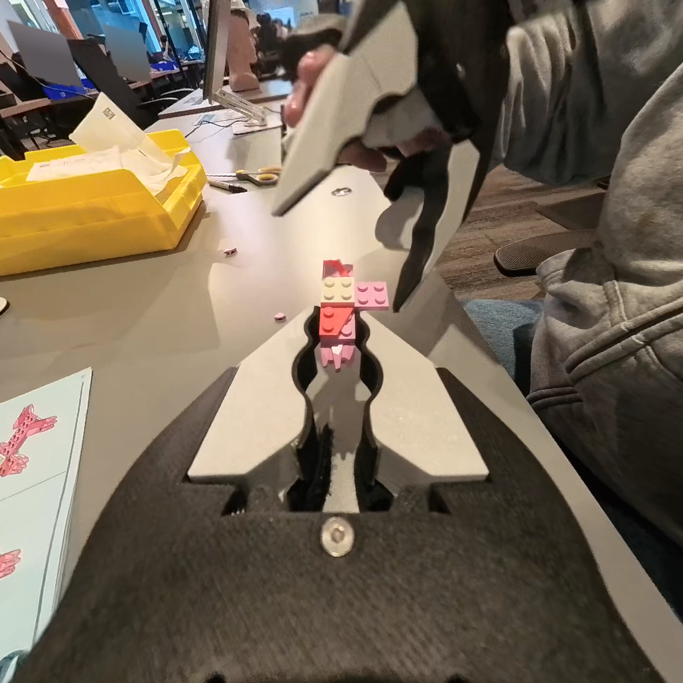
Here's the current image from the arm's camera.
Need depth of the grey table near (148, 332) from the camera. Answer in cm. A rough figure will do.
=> 28
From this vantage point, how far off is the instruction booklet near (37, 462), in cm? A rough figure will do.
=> 19
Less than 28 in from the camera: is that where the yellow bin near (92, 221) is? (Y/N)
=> Y.
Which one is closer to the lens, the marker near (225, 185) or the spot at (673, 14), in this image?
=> spot at (673, 14)
